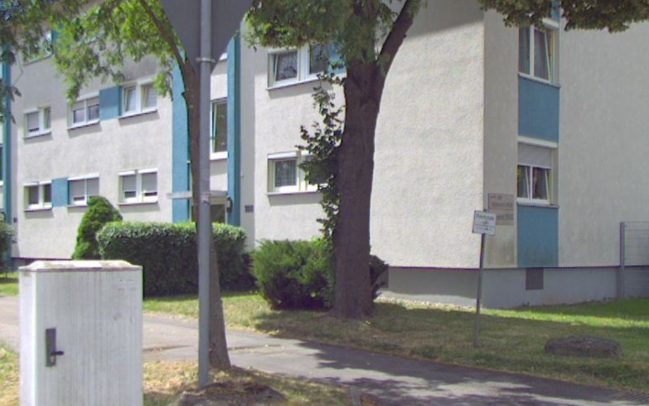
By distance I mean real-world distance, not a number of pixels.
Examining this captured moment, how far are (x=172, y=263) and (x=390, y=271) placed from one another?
4.82 meters

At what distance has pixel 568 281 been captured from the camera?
19.2 meters

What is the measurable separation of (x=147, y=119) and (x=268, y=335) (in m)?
13.9

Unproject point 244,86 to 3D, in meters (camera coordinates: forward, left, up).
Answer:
(21.98, 2.15, 2.94)

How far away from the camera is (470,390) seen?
8162 millimetres

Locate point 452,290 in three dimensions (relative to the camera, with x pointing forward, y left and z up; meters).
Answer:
(17.23, -2.67, -1.75)

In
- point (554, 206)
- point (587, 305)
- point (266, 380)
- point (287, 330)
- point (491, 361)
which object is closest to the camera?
point (266, 380)

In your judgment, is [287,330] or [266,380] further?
[287,330]

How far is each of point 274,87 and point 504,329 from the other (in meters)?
10.4

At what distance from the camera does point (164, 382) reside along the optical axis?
7.74m

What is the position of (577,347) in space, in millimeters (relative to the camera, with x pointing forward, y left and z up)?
(10069, -3080, -1696)

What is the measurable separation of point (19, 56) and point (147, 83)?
61.1 ft

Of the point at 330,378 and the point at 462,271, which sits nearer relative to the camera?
the point at 330,378

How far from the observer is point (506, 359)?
400 inches

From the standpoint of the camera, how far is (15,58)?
719 centimetres

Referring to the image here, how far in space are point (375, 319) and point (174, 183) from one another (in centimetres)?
1217

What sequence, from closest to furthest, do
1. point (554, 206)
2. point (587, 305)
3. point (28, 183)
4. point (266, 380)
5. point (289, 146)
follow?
point (266, 380), point (587, 305), point (554, 206), point (289, 146), point (28, 183)

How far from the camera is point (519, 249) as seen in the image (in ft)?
57.3

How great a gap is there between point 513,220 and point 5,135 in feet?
71.1

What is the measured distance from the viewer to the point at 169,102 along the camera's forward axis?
79.7 feet

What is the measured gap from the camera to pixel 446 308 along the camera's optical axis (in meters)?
15.5

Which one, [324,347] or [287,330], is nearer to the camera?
[324,347]

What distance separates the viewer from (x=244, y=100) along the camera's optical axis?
22.0m
